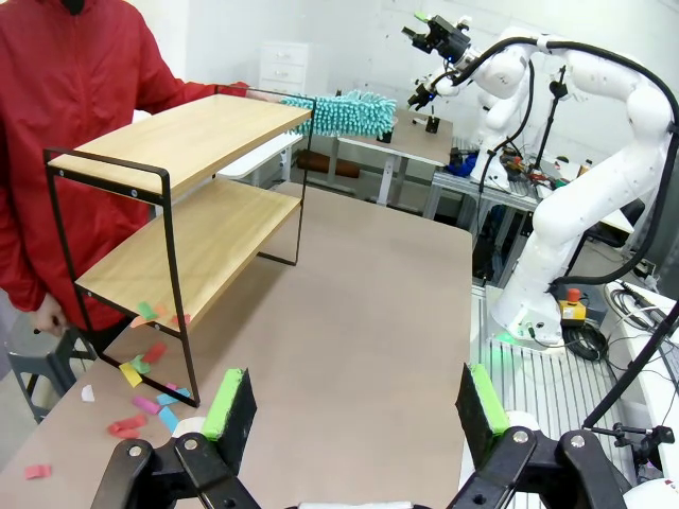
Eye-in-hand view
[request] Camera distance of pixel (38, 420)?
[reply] 104.7 cm
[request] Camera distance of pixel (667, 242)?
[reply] 284.7 cm
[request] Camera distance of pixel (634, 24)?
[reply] 231.0 cm
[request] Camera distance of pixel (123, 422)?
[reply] 45.7 cm
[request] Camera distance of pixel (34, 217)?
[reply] 50.6 cm
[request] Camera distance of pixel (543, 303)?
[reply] 91.5 cm
